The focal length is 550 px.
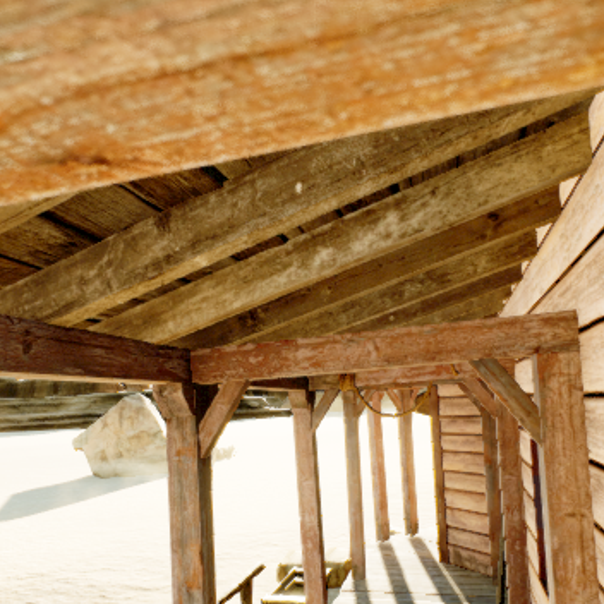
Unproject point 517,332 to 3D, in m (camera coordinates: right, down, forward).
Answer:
(0.93, 0.15, 2.43)

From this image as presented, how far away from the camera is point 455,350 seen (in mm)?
2479

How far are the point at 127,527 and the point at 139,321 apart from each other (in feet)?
41.7

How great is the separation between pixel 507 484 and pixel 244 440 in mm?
44774

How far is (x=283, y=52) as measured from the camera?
0.27 metres

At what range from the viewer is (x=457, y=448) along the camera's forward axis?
771cm

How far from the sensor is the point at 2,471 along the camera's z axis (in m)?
30.5

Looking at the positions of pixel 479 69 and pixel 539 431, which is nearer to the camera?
pixel 479 69

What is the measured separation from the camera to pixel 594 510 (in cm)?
218

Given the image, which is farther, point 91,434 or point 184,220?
point 91,434

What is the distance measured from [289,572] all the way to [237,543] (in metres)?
4.05

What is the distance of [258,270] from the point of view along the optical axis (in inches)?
92.5

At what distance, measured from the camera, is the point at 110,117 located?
1.00ft

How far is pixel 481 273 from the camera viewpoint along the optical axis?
11.0 ft

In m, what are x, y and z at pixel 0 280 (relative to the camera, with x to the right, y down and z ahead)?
(-1.01, -0.06, 1.82)

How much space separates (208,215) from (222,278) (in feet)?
2.27

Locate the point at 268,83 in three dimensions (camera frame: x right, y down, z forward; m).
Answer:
(-0.02, -0.10, 0.29)

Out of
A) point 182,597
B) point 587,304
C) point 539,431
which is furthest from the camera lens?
point 182,597

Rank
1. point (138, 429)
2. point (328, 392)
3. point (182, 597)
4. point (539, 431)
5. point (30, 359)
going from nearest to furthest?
point (30, 359)
point (539, 431)
point (182, 597)
point (328, 392)
point (138, 429)

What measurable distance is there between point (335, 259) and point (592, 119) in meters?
1.00

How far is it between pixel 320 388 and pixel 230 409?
239 cm

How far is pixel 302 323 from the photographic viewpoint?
3.59 metres

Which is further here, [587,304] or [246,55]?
[587,304]
